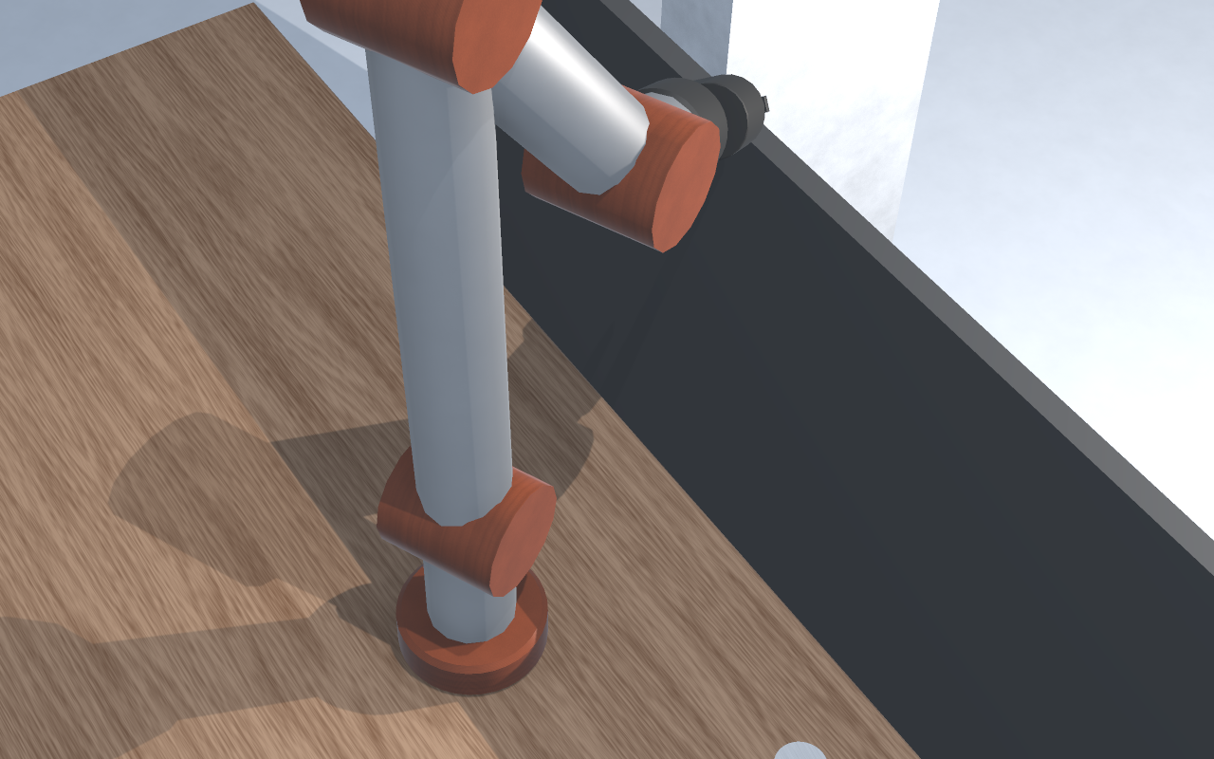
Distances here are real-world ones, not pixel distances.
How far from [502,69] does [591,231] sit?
2.631ft

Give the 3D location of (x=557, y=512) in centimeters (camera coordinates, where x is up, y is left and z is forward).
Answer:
(-10.1, 3.8, 143.4)

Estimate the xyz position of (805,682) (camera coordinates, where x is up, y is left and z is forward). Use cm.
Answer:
(-21.5, -14.1, 134.1)

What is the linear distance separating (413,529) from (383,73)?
38.8cm

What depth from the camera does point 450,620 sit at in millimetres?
1298

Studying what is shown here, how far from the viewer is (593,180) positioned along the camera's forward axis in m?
1.070

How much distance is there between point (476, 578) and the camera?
1.218 meters

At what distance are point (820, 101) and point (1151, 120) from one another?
1.130 m

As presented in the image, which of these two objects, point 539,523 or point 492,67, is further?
point 539,523

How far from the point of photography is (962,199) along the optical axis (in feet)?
9.501

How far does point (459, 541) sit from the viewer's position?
1212 millimetres

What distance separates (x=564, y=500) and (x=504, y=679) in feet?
0.571

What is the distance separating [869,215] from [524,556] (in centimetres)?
116.9

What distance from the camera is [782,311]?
1.488 m

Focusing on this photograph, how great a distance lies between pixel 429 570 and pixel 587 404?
0.277 metres

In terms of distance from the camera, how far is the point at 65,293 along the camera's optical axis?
1570 mm

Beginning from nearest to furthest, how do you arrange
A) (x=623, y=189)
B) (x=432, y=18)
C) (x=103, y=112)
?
(x=432, y=18) → (x=623, y=189) → (x=103, y=112)

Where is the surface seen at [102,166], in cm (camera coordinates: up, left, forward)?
(18.8, 44.5, 167.1)

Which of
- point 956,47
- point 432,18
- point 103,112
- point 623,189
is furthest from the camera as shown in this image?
point 956,47

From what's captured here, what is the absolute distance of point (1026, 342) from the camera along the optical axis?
2.705m

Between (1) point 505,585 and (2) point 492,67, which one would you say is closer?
(2) point 492,67

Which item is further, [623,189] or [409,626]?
[409,626]

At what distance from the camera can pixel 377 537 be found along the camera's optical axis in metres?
1.415
